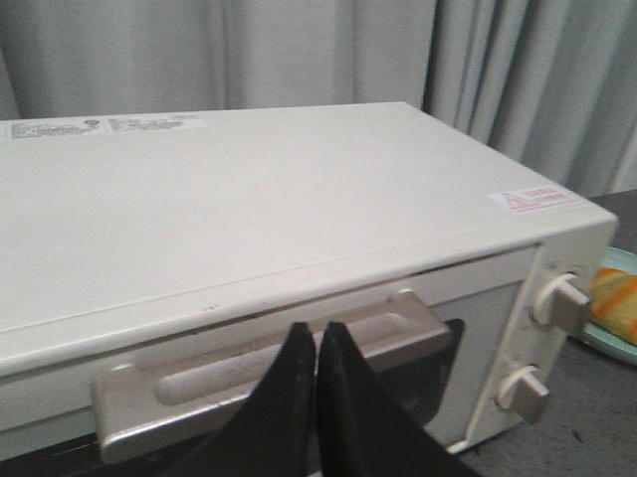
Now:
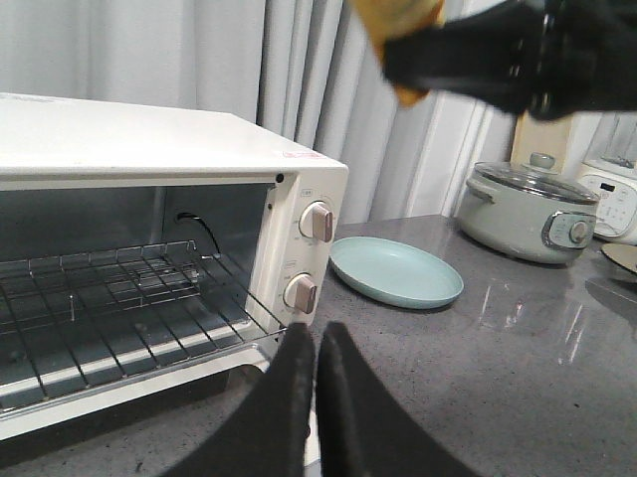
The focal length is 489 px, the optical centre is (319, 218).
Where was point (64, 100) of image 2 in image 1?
[196, 119]
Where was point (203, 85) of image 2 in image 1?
[363, 54]
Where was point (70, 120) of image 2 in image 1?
[202, 168]
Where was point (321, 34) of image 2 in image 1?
out of view
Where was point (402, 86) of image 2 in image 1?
moved
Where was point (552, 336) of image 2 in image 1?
out of view
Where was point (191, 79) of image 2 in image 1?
[350, 51]
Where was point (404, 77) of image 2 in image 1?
moved
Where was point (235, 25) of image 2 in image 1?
out of view
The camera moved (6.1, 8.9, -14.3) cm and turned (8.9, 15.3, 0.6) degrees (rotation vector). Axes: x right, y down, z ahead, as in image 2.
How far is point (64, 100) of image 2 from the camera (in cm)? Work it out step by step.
Same point in image 1: (196, 119)
Lens distortion: small
Without the rotation = (196, 119) rotated by (-8.9, -15.3, -0.6) degrees = (47, 192)
Disparity in y = 192 − 100 = 92 px
Pixels from centre = 192 − 218 = -26 px
Depth = (focal length × move down − pixels from centre × move ahead) ÷ disparity = (489 × 8.9 − (-26) × (-14.3)) ÷ 92 = (4352.1 − 371.8) ÷ 92 = 3980.3 ÷ 92 = 43.3 cm
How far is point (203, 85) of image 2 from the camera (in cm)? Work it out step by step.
Same point in image 1: (363, 54)
Lens distortion: small
Without the rotation = (363, 54) rotated by (-8.9, -15.3, -0.6) degrees = (231, 134)
Disparity in y = 134 − 85 = 49 px
Pixels from centre = 134 − 218 = -84 px
Depth = (focal length × move down − pixels from centre × move ahead) ÷ disparity = (489 × 8.9 − (-84) × (-14.3)) ÷ 49 = (4352.1 − 1201.2) ÷ 49 = 3150.9 ÷ 49 = 64.3 cm
